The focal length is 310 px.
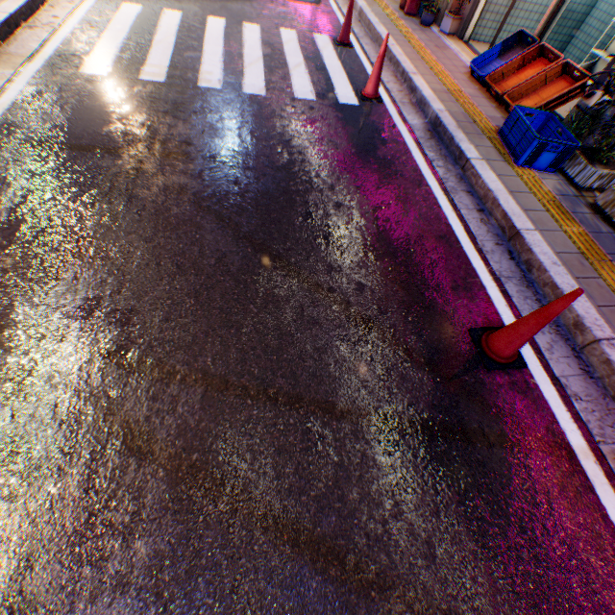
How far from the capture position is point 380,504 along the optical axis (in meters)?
1.91

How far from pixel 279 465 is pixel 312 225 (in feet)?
7.50

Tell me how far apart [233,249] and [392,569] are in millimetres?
2604

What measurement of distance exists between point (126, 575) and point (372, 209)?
11.8 ft

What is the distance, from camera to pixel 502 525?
1951mm

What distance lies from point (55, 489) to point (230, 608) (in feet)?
3.73

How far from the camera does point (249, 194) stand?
3.36 meters

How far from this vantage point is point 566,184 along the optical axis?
4203 mm

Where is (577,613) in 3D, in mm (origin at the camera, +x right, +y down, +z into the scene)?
(1543, 1752, 1760)

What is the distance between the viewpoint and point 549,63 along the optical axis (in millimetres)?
5219

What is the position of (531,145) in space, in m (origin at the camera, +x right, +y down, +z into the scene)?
(2.94, -2.12, 4.02)

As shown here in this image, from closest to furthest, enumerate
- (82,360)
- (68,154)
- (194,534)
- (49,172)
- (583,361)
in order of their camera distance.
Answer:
1. (194,534)
2. (82,360)
3. (583,361)
4. (49,172)
5. (68,154)

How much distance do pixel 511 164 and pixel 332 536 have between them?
4.90 m

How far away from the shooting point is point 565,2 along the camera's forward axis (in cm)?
518

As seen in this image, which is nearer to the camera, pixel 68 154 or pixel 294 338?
pixel 294 338

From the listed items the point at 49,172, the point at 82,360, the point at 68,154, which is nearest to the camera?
the point at 82,360

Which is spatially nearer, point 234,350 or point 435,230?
point 234,350

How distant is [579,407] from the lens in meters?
2.50

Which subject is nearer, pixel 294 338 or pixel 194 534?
pixel 194 534

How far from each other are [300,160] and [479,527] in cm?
395

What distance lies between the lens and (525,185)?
399 cm

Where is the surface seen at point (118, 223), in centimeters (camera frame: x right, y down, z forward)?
(-174, -78, 284)

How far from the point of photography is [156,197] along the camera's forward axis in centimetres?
311
